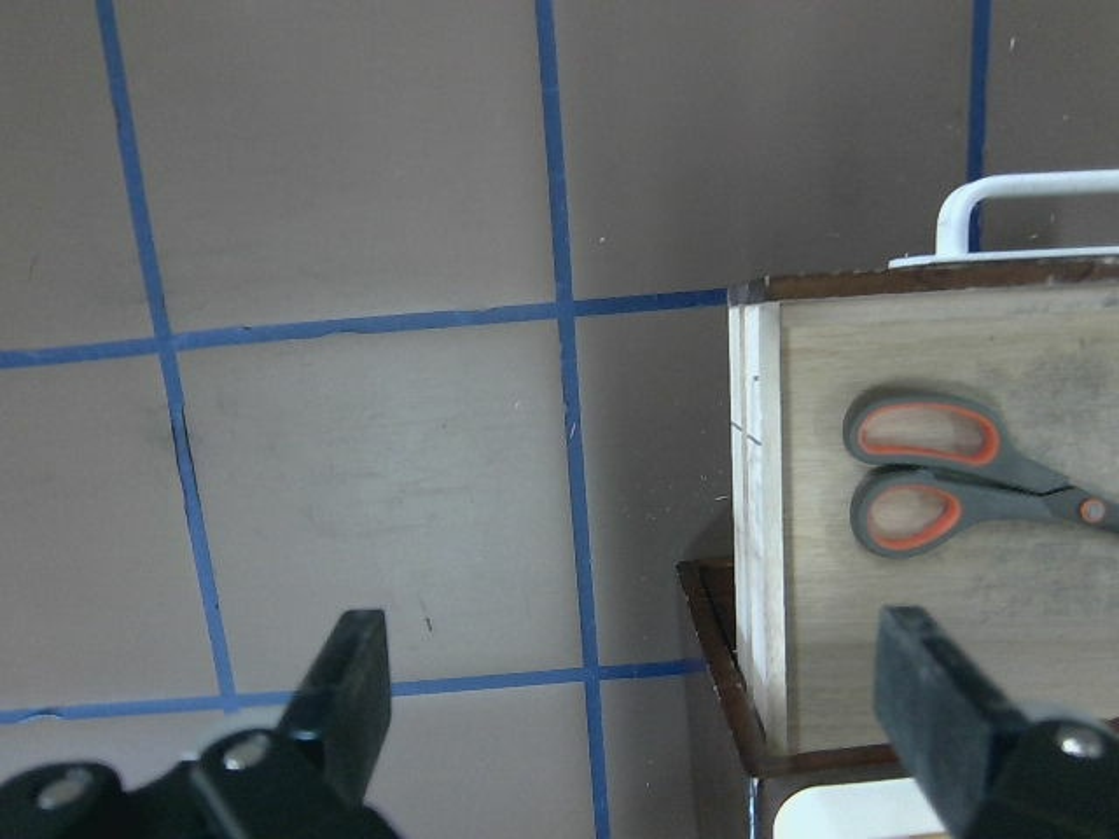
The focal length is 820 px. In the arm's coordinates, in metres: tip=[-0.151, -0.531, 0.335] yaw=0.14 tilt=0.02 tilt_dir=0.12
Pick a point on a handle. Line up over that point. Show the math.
Handle: at (1093, 182)
Spot straight below the gripper: (591, 367)
Offset right in the image: about 0.212 m
Offset up in the image: about 0.093 m
Image right, in the arm's axes = (cos(yaw), sin(yaw)) = (cos(0.14), sin(0.14)) = (0.990, 0.140)
Image up, in the arm's axes = (-sin(yaw), cos(yaw)) = (-0.140, 0.990)
Move = offset right * image right + offset up * image up = 0.212 * (0.990, 0.140) + 0.093 * (-0.140, 0.990) = (0.197, 0.122) m
Target = tip + move = (-0.151, -0.531) + (0.197, 0.122) = (0.046, -0.409) m
Length of the move = sqrt(0.197^2 + 0.122^2) = 0.232 m
Lined up already (within 0.02 m)? 0.232 >= 0.02, so no
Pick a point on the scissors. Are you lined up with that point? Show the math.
Scissors: at (950, 472)
Spot straight below the gripper: (591, 367)
Offset right in the image: about 0.162 m
Offset up in the image: about -0.035 m
Image right, in the arm's axes = (cos(yaw), sin(yaw)) = (cos(0.14), sin(0.14)) = (0.990, 0.140)
Image up, in the arm's axes = (-sin(yaw), cos(yaw)) = (-0.140, 0.990)
Move = offset right * image right + offset up * image up = 0.162 * (0.990, 0.140) + (-0.035) * (-0.140, 0.990) = (0.165, -0.012) m
Target = tip + move = (-0.151, -0.531) + (0.165, -0.012) = (0.014, -0.543) m
Length of the move = sqrt(0.165^2 + (-0.012)^2) = 0.165 m
Lined up (within 0.02 m)? 0.165 >= 0.02, so no
